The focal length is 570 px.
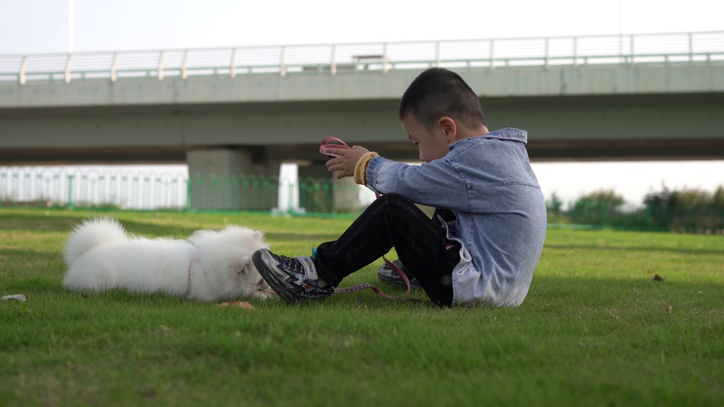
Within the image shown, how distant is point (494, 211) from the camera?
10.7ft

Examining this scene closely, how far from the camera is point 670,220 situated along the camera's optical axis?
91.9 ft

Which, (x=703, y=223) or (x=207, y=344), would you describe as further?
(x=703, y=223)

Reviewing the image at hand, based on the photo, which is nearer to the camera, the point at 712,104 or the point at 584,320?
the point at 584,320

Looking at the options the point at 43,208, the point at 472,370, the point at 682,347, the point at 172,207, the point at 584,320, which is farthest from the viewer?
the point at 172,207

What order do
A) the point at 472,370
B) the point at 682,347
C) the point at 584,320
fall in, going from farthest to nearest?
the point at 584,320, the point at 682,347, the point at 472,370

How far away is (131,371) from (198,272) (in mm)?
1569

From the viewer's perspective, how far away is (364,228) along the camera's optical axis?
3.25 m

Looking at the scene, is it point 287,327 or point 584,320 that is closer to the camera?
point 287,327

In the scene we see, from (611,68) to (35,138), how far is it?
2281cm

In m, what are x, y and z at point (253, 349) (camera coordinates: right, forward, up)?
(-0.42, 2.20, -0.57)

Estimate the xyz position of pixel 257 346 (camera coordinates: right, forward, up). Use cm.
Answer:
(-41, 222, -56)

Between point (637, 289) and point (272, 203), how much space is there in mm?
22920

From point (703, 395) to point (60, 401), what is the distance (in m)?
1.99

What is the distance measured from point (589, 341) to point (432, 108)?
5.23 feet

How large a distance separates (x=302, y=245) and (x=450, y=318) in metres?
5.99

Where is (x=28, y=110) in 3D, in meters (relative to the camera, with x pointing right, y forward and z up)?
(-13.37, 22.73, 3.73)

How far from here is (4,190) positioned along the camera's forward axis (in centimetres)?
2095

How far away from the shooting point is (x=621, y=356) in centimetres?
228

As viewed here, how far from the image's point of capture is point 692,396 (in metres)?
1.75

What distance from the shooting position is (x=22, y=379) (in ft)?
6.38

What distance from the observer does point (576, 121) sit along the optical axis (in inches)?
826

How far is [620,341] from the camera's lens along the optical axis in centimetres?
254
